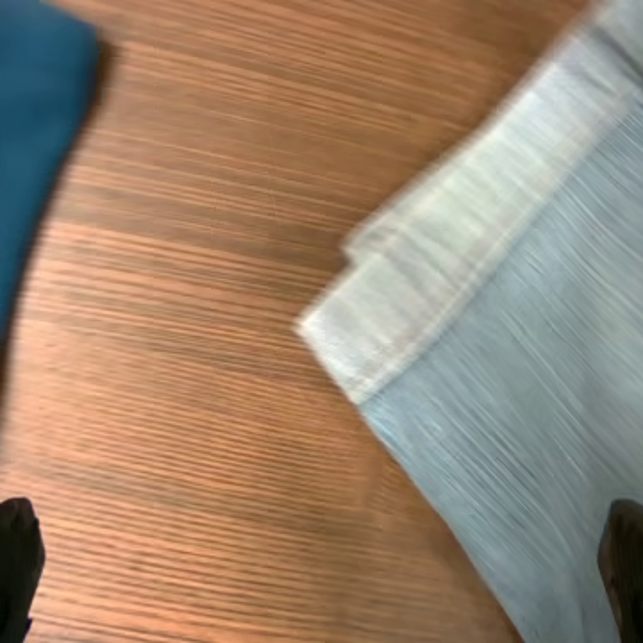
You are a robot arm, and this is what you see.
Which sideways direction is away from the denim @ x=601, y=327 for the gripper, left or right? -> left
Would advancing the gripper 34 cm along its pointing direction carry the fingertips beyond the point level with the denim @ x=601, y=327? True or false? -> true
